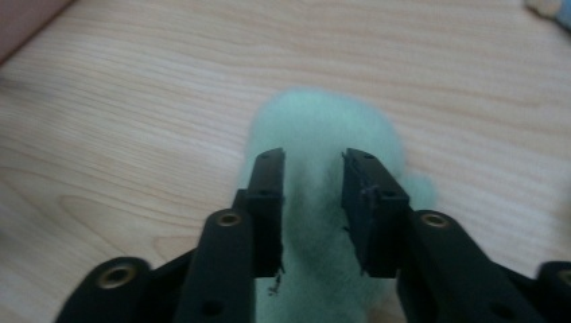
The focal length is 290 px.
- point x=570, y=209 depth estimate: 12cm
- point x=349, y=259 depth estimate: 9cm
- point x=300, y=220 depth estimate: 9cm
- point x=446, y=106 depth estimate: 15cm
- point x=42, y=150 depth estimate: 16cm
